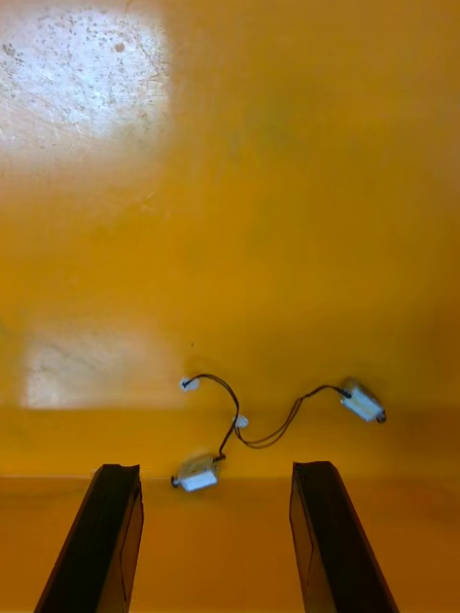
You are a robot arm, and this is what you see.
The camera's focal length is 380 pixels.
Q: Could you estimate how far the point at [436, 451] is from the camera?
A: approximately 21.5 centimetres
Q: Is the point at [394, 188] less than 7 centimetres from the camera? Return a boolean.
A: false
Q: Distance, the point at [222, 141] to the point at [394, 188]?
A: approximately 7.3 centimetres
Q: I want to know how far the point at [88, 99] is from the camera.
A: approximately 13.9 centimetres
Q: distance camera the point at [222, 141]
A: approximately 14.7 centimetres
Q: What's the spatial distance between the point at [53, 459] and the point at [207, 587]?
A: approximately 10.6 centimetres
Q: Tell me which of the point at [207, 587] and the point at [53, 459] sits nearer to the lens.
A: the point at [207, 587]
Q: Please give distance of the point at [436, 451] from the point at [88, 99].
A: approximately 24.3 centimetres
